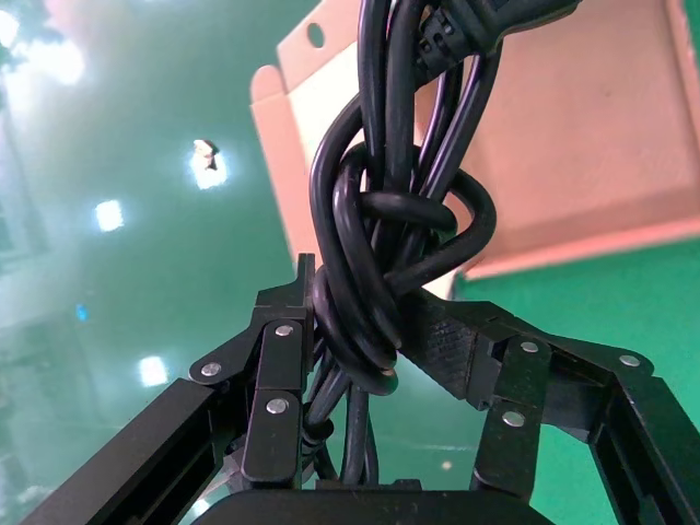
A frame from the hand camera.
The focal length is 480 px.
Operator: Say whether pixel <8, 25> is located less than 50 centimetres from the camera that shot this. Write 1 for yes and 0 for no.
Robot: 0
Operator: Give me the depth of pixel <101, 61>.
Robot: 0.660 metres
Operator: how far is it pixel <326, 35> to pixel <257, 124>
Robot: 0.130 metres
